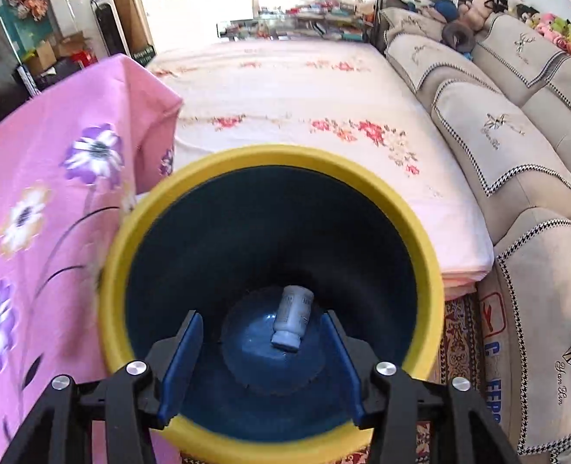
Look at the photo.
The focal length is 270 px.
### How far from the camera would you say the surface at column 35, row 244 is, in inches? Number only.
4.6

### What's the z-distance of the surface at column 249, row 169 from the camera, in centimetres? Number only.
21.9

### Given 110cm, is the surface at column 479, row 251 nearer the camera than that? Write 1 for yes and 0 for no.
1

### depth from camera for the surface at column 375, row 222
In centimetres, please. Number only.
20.4

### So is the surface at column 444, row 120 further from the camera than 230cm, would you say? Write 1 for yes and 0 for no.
0

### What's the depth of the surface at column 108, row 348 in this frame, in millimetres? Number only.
126

